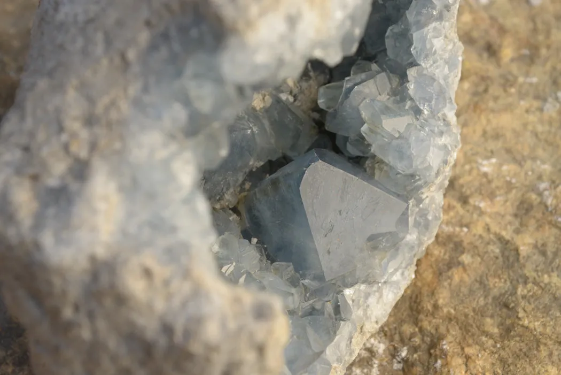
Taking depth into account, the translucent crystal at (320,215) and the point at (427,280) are 4.1 cm apart.
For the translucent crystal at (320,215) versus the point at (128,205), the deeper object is the translucent crystal at (320,215).
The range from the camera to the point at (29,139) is 10.9 cm.
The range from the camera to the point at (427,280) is 16.2 cm.
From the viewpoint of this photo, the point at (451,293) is 16.0 cm away.
